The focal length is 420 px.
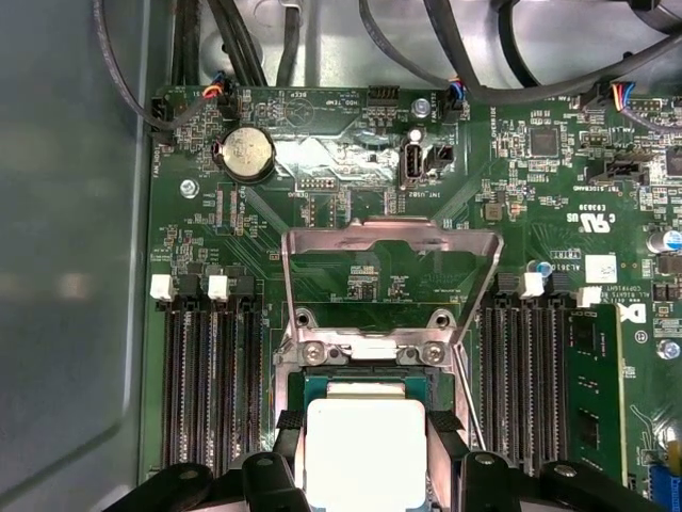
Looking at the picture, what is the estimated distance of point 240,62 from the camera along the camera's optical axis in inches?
7.31

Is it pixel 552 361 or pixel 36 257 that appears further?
pixel 552 361

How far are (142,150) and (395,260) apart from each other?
4.34 inches

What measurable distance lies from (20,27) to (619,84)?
19.3 centimetres

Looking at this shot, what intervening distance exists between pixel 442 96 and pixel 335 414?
132mm

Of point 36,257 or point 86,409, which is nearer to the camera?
point 36,257

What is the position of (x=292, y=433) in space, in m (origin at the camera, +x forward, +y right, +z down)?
(0.129, -0.015, 0.053)

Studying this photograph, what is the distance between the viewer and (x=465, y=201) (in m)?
0.17

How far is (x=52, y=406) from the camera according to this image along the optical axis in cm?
11.6

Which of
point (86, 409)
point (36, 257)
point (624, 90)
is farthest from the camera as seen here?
point (624, 90)

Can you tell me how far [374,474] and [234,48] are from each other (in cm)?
18.1

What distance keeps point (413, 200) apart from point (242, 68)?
3.78 inches

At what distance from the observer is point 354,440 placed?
0.14 m

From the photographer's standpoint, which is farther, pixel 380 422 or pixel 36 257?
pixel 380 422

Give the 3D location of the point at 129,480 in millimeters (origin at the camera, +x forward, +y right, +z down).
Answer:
(159, -80, 83)

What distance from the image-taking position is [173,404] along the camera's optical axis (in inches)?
6.35

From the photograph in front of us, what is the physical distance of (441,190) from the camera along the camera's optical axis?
0.569ft

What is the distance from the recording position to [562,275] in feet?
0.50

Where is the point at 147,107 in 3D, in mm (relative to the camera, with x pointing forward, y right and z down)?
(167, -77, -61)

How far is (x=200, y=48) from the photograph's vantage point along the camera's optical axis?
7.56 inches

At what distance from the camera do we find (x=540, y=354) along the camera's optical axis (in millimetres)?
165

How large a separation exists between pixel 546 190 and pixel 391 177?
0.07 metres

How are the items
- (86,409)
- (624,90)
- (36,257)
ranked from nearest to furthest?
(36,257)
(86,409)
(624,90)
